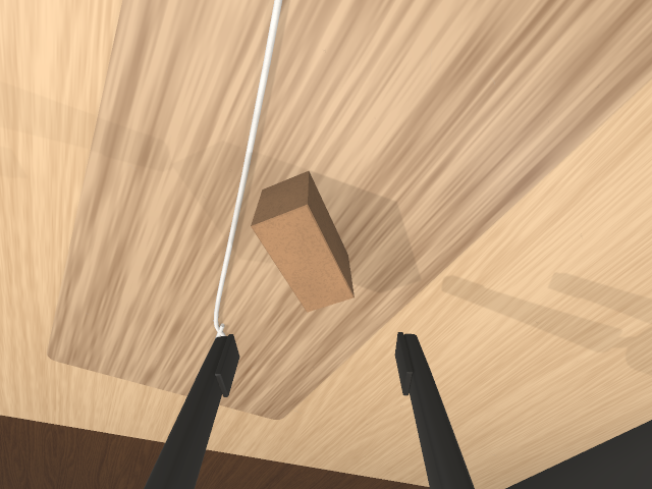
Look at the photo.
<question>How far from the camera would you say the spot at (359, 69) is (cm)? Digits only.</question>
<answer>18.5</answer>
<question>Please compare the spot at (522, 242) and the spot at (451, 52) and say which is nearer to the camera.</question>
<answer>spot at (451, 52)</answer>
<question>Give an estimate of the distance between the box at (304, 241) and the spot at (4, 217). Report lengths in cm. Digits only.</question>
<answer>23.4</answer>
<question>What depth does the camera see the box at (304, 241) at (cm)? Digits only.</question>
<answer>19.2</answer>
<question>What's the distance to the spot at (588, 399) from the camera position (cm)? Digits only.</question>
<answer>41.8</answer>
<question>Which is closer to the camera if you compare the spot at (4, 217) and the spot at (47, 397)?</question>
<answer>spot at (4, 217)</answer>
